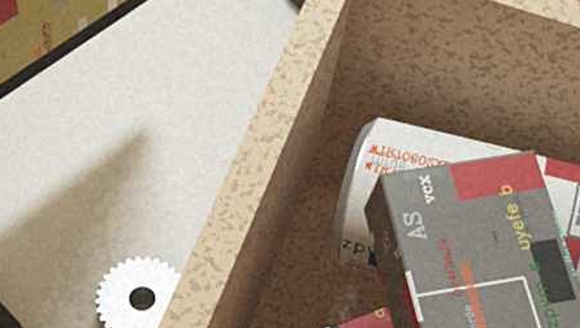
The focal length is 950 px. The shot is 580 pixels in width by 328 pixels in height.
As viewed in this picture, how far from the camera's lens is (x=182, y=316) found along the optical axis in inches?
11.30

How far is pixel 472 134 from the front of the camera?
44.2 cm

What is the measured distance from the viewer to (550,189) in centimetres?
37.4

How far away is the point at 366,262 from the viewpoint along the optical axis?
1.295 ft

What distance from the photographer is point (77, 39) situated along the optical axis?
43.6 centimetres

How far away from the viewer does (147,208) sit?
50.1 centimetres

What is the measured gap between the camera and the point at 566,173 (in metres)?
0.381

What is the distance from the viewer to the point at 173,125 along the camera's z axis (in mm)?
532

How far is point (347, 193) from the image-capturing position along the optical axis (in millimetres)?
384
